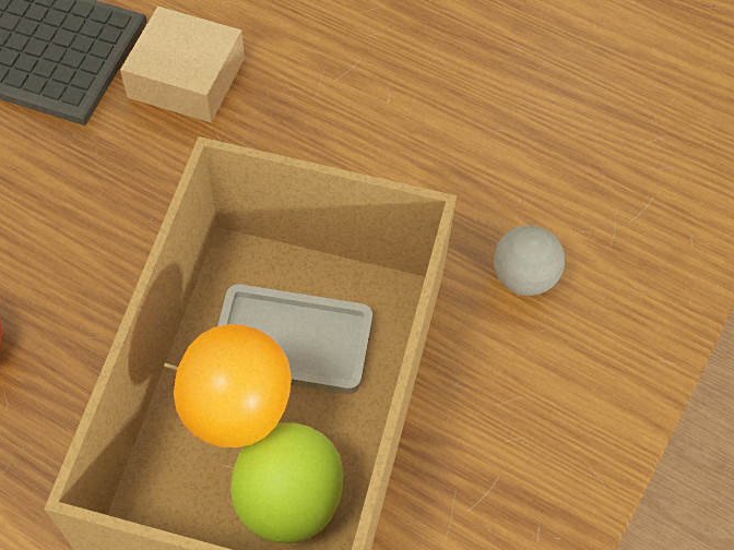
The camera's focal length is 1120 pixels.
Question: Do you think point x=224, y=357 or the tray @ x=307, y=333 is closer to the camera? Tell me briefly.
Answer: Going with point x=224, y=357.

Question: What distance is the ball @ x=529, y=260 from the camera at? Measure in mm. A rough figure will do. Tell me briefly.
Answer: The ball @ x=529, y=260 sits about 875 millimeters away.

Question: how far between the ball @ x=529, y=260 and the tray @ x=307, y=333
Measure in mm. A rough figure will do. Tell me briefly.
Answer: I'd say 184 millimeters.

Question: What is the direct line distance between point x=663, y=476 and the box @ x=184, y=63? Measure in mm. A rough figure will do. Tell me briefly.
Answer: 1103 millimeters

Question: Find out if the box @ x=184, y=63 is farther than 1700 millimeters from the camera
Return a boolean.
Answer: False

